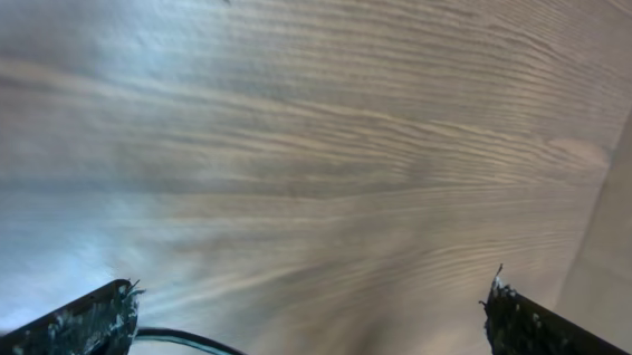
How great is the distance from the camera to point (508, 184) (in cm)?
52.3

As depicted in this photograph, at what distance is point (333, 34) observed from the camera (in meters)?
0.31

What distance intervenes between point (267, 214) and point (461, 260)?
0.33 m

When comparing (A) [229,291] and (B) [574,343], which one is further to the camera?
(A) [229,291]

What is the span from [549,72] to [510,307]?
52.0 centimetres

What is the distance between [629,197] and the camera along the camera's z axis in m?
0.66

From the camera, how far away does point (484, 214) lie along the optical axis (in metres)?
0.52

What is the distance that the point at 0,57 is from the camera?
0.21 metres

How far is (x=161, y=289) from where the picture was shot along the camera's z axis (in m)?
0.30

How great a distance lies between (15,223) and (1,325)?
0.249 feet

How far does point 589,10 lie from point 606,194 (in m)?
0.38

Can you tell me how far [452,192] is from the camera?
0.46m

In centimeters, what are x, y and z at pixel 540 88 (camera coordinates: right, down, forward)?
(30.9, -12.2, 49.2)

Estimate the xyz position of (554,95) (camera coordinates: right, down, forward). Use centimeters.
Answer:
(34.2, -11.8, 51.4)

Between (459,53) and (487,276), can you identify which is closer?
(459,53)

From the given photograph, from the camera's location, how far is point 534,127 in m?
0.51

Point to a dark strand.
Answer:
(199, 345)
